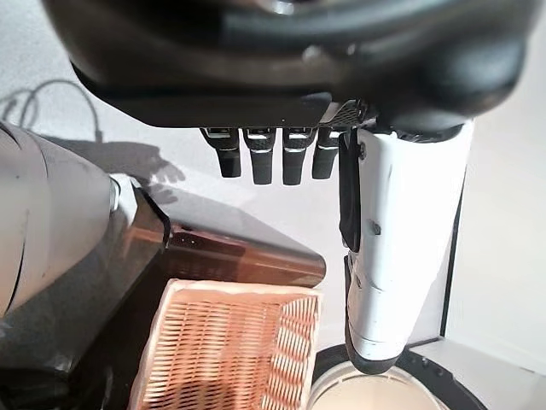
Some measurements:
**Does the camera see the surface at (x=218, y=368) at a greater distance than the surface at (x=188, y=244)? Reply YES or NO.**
YES

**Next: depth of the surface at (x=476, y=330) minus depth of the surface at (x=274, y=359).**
48.4 inches

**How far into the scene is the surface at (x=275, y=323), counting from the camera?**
17.2 inches

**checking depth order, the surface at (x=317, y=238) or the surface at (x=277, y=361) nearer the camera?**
The surface at (x=277, y=361)

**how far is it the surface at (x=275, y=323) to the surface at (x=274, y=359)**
2.2 inches

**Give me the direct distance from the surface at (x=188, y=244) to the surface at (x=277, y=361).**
10.4 inches

